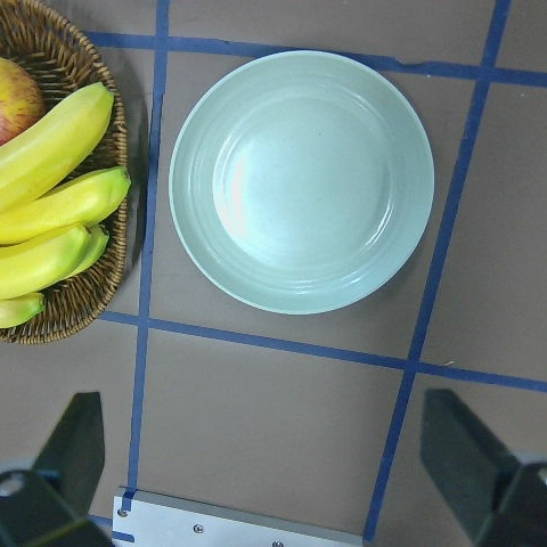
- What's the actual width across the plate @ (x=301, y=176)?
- It's about 19.6 centimetres across.
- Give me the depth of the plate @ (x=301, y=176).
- About 41.3 centimetres.
